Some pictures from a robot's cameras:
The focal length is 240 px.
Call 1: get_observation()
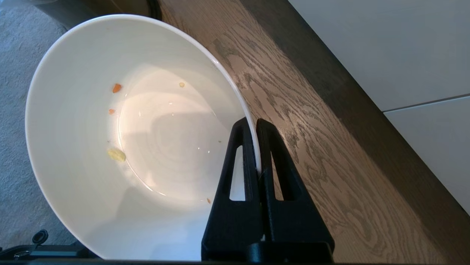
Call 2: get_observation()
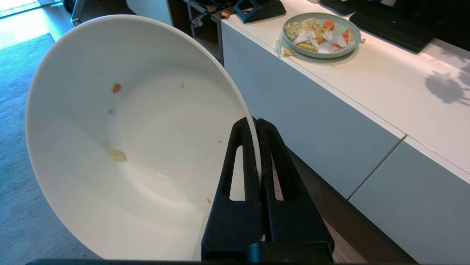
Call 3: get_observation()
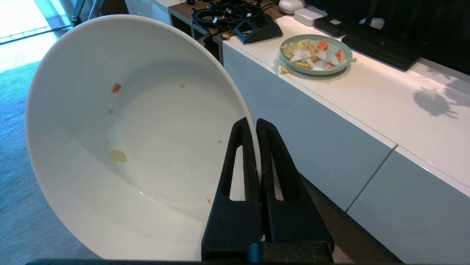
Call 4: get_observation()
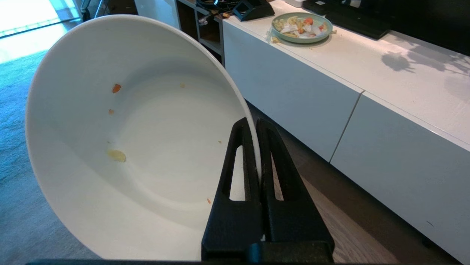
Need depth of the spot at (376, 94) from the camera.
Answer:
The depth of the spot at (376, 94) is 23.1 in.
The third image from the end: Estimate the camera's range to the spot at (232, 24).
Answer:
The range from the camera to the spot at (232, 24) is 27.5 in.
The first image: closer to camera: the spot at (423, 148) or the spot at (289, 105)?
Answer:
Of the two, the spot at (423, 148) and the spot at (289, 105), the one nearest the camera is the spot at (423, 148).
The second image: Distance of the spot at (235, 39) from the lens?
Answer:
Relative to the camera, the spot at (235, 39) sits at a depth of 27.9 in.
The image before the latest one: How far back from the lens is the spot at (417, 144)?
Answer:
The camera is separated from the spot at (417, 144) by 18.8 in.
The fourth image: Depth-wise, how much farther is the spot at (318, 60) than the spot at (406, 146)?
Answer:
The camera's distance to the spot at (318, 60) is greater than its distance to the spot at (406, 146) by 5.2 in.
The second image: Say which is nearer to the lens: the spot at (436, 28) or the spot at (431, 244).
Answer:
Comparing the spot at (436, 28) and the spot at (431, 244), the smaller distance from the camera belongs to the spot at (431, 244).
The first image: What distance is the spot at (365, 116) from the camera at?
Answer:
The range from the camera to the spot at (365, 116) is 24.6 in.
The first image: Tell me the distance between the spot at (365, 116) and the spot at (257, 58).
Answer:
The vector from the spot at (365, 116) to the spot at (257, 58) has a length of 12.7 in.
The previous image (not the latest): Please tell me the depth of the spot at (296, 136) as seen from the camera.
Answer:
From where the picture was taken, the spot at (296, 136) is about 27.4 in away.
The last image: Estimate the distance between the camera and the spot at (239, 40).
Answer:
From where the picture was taken, the spot at (239, 40) is about 34.5 in away.
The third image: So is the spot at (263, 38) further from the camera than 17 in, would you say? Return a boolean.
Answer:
True
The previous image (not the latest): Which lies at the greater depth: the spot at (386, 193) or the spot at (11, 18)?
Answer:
Of the pair the spot at (386, 193) and the spot at (11, 18), the one farther out is the spot at (11, 18).
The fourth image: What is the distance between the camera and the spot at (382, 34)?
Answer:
From where the picture was taken, the spot at (382, 34) is about 30.1 in away.
